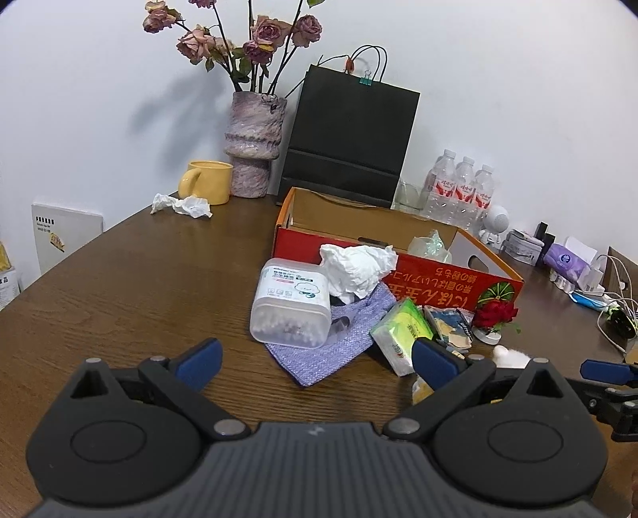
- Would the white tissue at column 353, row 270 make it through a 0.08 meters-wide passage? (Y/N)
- Y
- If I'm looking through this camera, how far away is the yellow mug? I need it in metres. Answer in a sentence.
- The z-distance from the camera to the yellow mug is 0.532 meters.
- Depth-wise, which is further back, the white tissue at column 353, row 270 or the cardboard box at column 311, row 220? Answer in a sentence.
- Out of the white tissue at column 353, row 270 and the cardboard box at column 311, row 220, the one further from the camera is the cardboard box.
